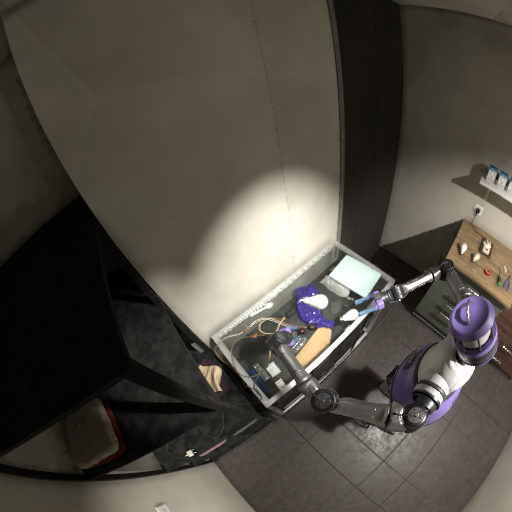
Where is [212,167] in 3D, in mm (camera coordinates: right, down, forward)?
(-147, -300, 748)

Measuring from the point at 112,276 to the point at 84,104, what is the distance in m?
0.839

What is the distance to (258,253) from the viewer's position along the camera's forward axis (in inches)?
45.05

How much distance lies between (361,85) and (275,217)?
935mm

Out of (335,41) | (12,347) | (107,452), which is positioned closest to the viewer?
(12,347)

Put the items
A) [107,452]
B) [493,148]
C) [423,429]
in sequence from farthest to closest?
[423,429] > [493,148] > [107,452]

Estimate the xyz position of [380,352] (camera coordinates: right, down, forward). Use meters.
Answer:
(1.104, 0.856, 1.759)

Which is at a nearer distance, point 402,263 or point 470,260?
point 470,260

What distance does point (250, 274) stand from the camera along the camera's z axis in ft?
3.918

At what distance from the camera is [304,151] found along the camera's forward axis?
962 mm

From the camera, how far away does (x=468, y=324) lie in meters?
0.405

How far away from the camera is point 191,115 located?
600 mm

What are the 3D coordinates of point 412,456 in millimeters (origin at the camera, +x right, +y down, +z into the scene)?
(1241, 1590, 1068)

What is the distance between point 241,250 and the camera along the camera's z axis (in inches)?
41.65

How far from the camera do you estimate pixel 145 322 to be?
31.74 inches

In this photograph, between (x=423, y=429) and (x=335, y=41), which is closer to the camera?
(x=335, y=41)

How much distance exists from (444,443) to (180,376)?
2171 millimetres

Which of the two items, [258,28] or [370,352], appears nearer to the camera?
[258,28]

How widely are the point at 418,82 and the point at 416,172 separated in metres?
0.790

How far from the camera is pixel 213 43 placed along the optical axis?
1.603ft

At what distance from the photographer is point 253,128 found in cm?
75.3

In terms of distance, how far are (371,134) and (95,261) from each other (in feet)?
5.331

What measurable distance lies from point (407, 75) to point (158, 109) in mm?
1802
